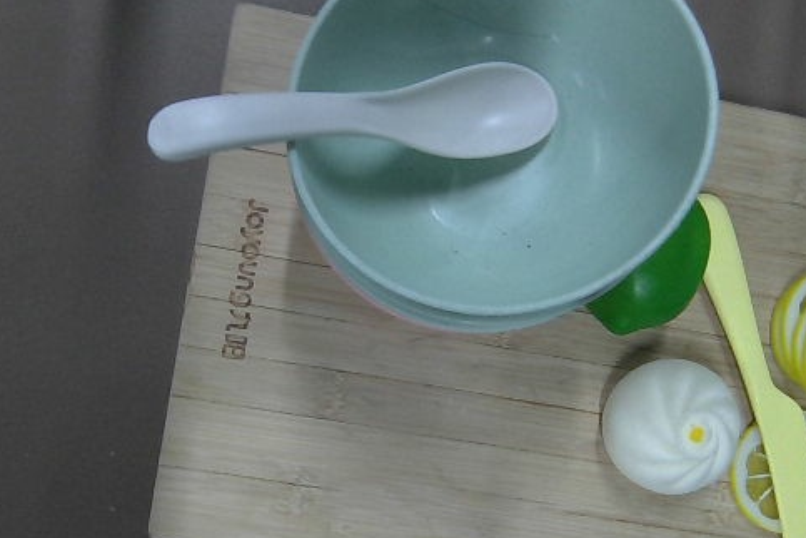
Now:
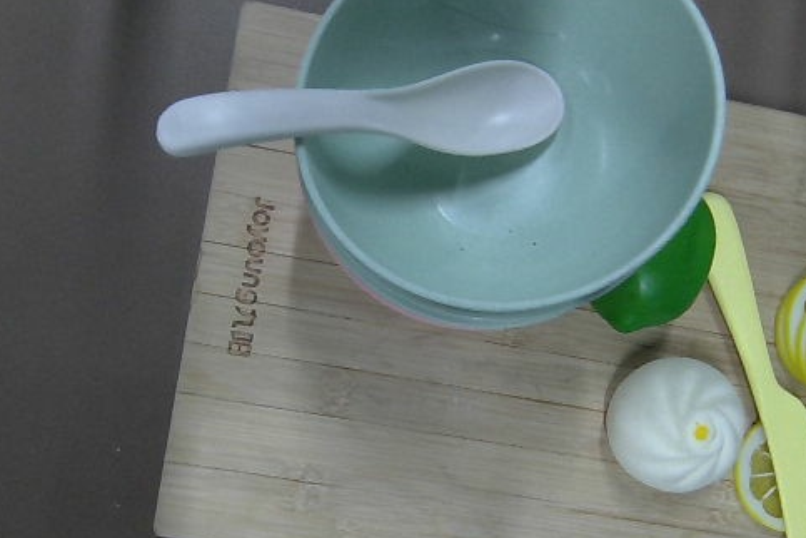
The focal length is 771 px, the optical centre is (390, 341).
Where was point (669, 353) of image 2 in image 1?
[665, 354]
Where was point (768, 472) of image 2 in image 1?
[764, 473]
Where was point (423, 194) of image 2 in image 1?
[416, 197]
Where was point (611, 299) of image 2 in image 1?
[606, 301]
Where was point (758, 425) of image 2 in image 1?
[754, 426]
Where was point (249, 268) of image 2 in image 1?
[243, 271]
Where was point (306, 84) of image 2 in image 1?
[298, 87]
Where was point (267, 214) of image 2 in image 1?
[261, 217]
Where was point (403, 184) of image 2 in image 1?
[396, 187]
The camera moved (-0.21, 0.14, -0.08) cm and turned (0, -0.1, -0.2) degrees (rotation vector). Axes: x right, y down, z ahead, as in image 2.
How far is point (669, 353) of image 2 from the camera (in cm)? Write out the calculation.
Same point in image 1: (665, 354)
Lens distortion: small
With the camera's turn undone = (665, 354) rotated by (0, 0.1, 0.2) degrees = (666, 355)
Disparity in x = 666 - 669 = -3 px, too small to triangulate
Estimated depth ≈ 36.1 cm
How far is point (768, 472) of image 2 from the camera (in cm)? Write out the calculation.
Same point in image 1: (764, 473)
Lens distortion: small
With the camera's turn undone = (764, 473) rotated by (0, 0.1, 0.2) degrees = (765, 474)
Disparity in x = 765 - 768 = -3 px, too small to triangulate
Estimated depth ≈ 36.2 cm
